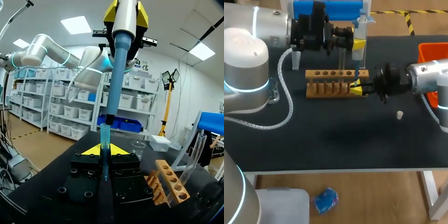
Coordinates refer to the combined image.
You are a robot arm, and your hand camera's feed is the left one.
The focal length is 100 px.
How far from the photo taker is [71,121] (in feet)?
7.560

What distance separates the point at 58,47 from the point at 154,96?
2.069 metres

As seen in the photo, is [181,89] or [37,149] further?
[181,89]

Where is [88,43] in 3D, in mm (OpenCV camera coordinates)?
(-667, -2015, 2336)

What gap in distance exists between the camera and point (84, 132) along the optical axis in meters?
1.996

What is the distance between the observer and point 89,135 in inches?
24.45

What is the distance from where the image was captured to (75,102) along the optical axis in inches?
96.43

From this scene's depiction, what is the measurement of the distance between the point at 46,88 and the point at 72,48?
4.972 feet

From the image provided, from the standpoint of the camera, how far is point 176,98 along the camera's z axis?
2.201m

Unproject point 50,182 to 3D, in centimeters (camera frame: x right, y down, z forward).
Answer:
(-16.1, 19.2, 17.4)

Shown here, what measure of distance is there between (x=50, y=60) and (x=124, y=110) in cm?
286.1

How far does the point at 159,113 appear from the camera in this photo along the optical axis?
2.270 meters

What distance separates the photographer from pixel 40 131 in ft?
6.431

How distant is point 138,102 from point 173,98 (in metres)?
1.209

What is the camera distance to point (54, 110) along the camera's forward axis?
1.964 metres

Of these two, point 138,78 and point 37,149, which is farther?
point 138,78

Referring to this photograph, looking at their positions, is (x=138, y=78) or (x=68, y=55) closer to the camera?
(x=68, y=55)

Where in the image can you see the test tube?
(104, 140)
